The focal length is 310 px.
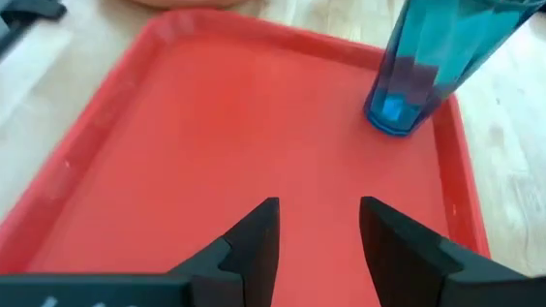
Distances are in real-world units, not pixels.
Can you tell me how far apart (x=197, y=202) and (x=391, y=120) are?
201 mm

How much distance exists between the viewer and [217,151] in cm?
28.5

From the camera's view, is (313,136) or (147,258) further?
(313,136)

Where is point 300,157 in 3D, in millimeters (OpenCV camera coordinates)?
(26, 4, 292)

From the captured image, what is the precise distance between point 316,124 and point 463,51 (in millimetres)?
141

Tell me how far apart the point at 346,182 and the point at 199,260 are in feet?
0.76

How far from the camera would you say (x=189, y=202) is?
255 mm

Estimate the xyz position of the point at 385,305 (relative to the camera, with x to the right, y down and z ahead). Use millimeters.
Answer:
(30, 41, 82)

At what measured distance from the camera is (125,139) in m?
0.28

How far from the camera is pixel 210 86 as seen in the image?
32.7 centimetres

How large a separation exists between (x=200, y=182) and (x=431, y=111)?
22.3cm

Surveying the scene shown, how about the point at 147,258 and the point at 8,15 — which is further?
the point at 8,15

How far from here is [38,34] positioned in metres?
0.34

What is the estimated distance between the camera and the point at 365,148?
306 mm

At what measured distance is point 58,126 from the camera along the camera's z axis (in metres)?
0.28

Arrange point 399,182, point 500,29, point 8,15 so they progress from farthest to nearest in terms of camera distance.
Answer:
point 8,15 > point 399,182 > point 500,29

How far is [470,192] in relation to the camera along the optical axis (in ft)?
0.87

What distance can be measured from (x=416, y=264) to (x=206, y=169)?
0.23m

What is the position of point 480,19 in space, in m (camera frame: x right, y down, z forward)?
(0.141, -0.091, 0.204)

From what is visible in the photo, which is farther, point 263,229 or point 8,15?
point 8,15

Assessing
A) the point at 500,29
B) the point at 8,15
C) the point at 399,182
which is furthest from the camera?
the point at 8,15

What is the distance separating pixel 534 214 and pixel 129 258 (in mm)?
361

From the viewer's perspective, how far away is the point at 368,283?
0.23 m
